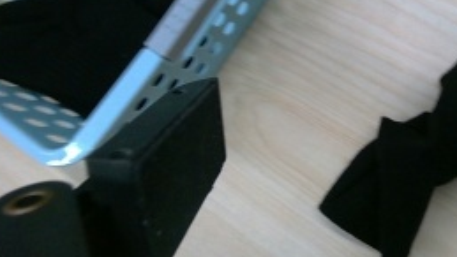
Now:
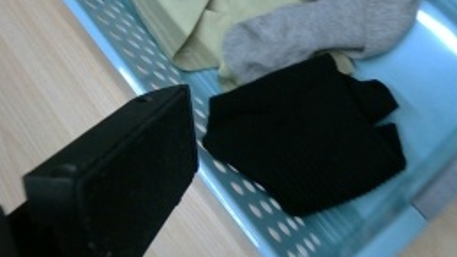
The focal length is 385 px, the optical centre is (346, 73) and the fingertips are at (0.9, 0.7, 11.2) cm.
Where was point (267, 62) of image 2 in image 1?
out of view
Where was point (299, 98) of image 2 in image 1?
[76, 6]
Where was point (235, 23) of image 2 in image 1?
out of view
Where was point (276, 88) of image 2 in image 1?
[45, 0]
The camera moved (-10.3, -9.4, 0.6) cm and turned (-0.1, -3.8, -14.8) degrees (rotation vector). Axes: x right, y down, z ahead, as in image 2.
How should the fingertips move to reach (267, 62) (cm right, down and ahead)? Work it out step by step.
In image 1: out of view, so can't triangulate
Estimated depth: about 25.6 cm
Right of the camera = (x - centre x) * depth / focal length = (267 - 346) * 25.6 / 385 = -5.3 cm
Down from the camera = (y - centre y) * depth / focal length = (62 - 73) * 25.6 / 385 = -0.7 cm
From the fingertips = (right, down, depth) - fingertips = (-5.3, -0.7, 25.6) - (0.9, 0.7, 11.2) = (-6.2, -1.4, 14.4) cm
Between the fingers? no
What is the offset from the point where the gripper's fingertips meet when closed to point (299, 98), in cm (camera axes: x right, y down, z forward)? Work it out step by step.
In image 1: (76, 6)
Lens distortion: small
Corrected for the turn = (76, 6) rotated by (0.1, 3.8, 14.8) degrees = (137, -53)
Disparity in x = 137 - 299 = -162 px
Pixels from centre = 137 - 346 = -209 px
Depth = (focal length * move right - pixels from centre * move ahead) / disparity = (385 * (-10.3) - (-209) * 0.6) / (-162) = (-3965.5 - (-125.4)) / (-162) = -3840.1 / (-162) = 23.7 cm
Right of the camera = (x - centre x) * depth / focal length = (299 - 346) * 23.7 / 385 = -2.9 cm
Down from the camera = (y - centre y) * depth / focal length = (98 - 73) * 23.7 / 385 = 1.5 cm
From the fingertips = (right, down, depth) - fingertips = (-2.9, 1.5, 23.7) - (0.9, 0.7, 11.2) = (-3.8, 0.8, 12.5) cm
Between the fingers? no
